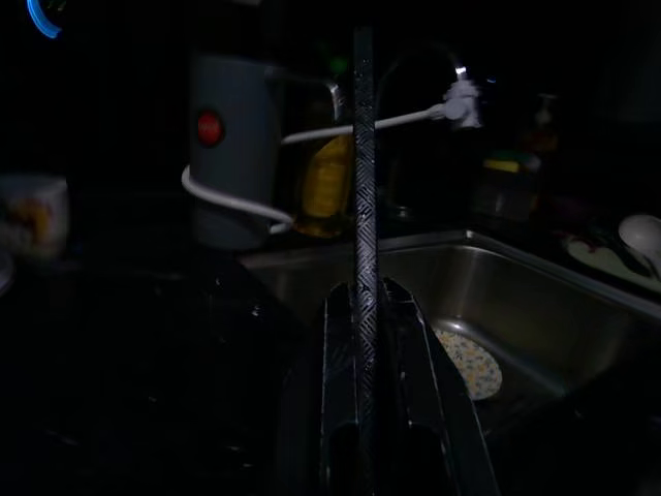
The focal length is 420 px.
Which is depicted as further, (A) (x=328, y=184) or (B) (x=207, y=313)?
(A) (x=328, y=184)

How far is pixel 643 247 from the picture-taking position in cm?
77.2

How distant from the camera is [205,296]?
17.32 inches

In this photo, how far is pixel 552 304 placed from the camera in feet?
2.33

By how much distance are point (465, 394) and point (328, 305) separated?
0.03 m

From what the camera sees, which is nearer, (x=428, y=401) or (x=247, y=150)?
(x=428, y=401)

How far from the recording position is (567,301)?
0.69 m

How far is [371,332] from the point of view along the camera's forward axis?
3.38 inches

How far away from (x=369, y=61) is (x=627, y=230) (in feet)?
2.87

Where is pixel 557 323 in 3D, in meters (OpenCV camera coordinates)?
(0.376, 0.135, 0.701)

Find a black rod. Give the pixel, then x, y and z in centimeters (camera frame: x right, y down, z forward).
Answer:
[363, 165], at (0.7, -2.0, 10.7)

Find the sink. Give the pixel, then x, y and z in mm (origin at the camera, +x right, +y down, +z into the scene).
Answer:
(495, 299), at (302, 103, 782)

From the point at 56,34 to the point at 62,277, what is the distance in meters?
0.28

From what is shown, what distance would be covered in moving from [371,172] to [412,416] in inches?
2.40

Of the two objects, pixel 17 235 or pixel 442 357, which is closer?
pixel 442 357

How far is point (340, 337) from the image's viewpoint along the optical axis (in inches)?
3.19

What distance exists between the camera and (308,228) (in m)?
0.66

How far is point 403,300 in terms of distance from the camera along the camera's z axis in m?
0.09

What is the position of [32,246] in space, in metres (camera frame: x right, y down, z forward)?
(-0.323, 0.003, 0.449)
